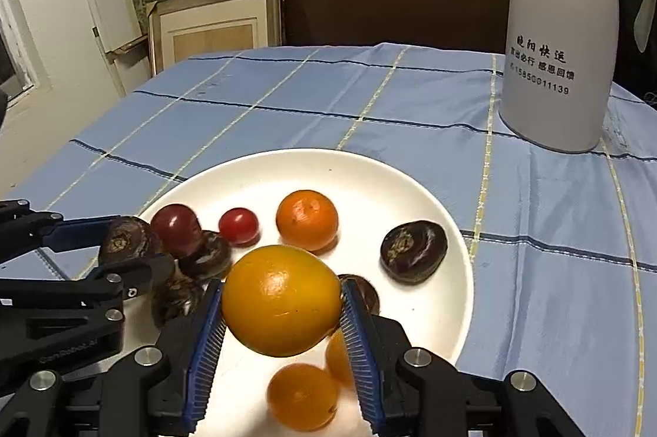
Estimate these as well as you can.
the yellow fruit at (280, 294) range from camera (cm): 10
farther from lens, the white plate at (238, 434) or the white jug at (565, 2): white jug
